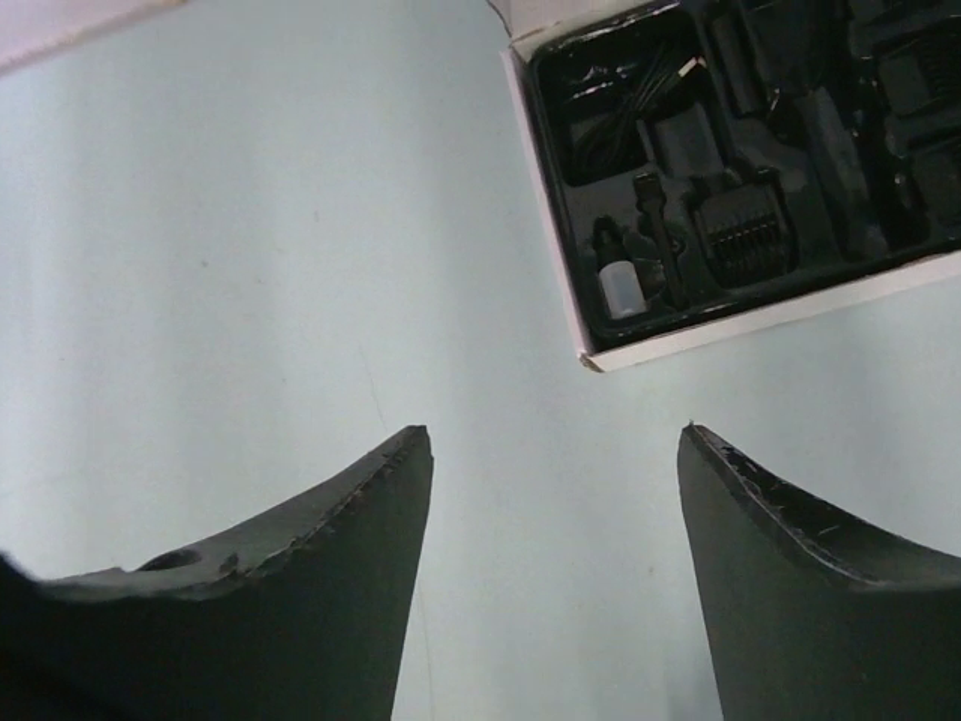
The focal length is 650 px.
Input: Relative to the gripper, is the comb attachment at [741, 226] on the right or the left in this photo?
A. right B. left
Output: A
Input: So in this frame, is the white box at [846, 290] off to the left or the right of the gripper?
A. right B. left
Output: A
